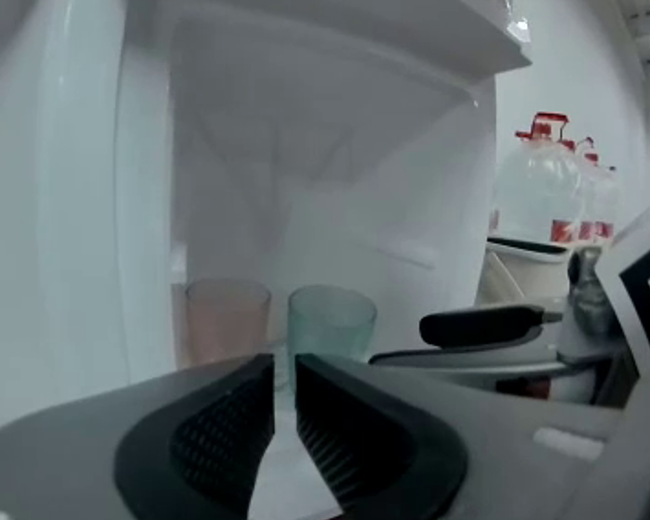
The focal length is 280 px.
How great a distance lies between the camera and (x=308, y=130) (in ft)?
1.016

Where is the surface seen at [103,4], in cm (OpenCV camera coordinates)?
(-8.1, -9.9, 5.6)

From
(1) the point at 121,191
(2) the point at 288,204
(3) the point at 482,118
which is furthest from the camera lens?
(2) the point at 288,204

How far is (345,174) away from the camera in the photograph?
350 millimetres

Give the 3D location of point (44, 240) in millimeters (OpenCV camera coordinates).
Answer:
(-99, -4, 67)

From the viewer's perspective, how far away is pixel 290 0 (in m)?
0.112

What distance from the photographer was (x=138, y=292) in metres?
0.116

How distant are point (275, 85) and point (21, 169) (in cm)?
26.3

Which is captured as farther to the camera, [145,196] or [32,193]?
[145,196]

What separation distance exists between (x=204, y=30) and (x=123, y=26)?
0.045 m

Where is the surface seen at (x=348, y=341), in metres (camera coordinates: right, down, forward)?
(0.020, 0.066, 0.228)

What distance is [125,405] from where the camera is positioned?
59 mm

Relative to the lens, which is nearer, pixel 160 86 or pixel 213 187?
pixel 160 86

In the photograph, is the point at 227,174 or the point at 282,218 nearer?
the point at 227,174

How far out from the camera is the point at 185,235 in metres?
0.275

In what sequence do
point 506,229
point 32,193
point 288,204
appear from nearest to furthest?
point 32,193
point 288,204
point 506,229

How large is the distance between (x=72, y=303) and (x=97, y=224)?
35 millimetres

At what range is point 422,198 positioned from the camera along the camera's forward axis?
274 millimetres

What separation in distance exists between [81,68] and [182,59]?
5.4 cm

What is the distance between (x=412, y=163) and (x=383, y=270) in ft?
0.408

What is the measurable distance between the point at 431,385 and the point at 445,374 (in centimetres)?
4.9

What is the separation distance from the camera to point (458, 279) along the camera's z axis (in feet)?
0.843

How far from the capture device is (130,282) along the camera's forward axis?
111 mm
